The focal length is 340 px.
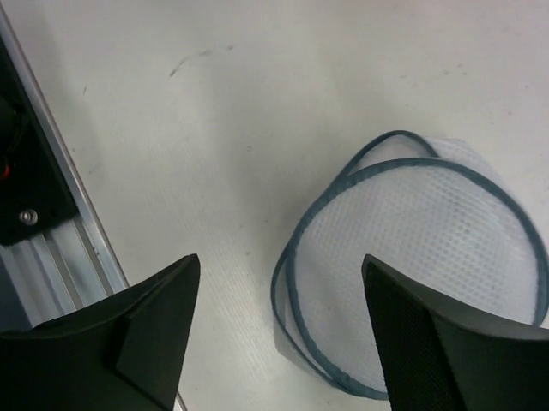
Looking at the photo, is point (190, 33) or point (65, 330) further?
point (190, 33)

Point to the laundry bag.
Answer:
(429, 282)

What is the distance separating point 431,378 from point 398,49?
29.2 cm

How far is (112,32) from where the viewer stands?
0.991 ft

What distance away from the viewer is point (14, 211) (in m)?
0.288

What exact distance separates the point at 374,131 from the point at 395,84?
0.151 feet

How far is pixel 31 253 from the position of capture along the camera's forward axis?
0.971ft

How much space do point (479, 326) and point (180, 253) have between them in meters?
0.260

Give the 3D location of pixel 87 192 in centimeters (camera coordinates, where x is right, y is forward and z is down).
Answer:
(-17.4, 29.9, -1.7)

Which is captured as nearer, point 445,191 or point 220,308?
point 445,191

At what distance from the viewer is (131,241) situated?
0.297 meters

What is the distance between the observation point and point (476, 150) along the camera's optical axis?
0.958ft

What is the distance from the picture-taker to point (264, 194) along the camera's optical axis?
295mm

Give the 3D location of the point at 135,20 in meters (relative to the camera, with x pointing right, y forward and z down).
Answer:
(-0.132, 0.302, -0.173)

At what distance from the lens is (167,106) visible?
29.9 cm

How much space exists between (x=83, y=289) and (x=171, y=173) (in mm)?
129

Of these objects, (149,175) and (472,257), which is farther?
(149,175)

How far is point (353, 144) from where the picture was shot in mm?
295

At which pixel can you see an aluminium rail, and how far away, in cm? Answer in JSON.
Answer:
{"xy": [78, 261], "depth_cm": 29.5}
